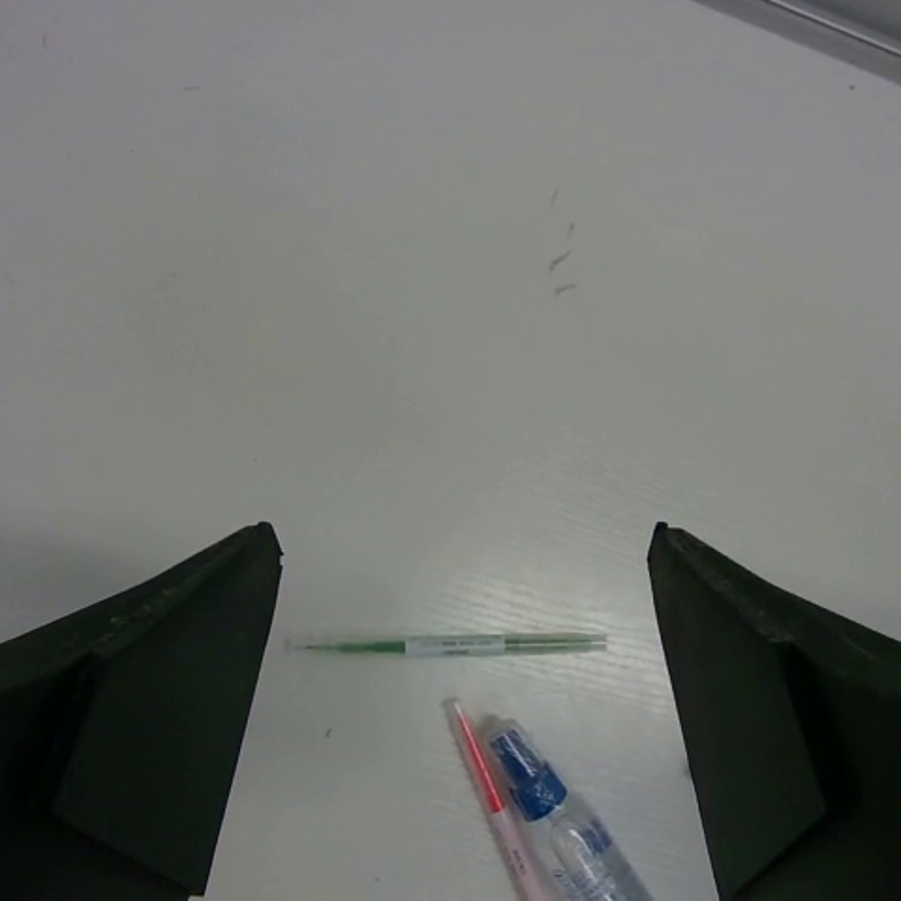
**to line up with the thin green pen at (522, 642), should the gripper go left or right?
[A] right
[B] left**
A

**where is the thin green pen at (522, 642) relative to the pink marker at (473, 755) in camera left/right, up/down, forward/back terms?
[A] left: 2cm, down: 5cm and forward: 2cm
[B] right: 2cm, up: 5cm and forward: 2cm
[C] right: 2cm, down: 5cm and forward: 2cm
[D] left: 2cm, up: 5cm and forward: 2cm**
B

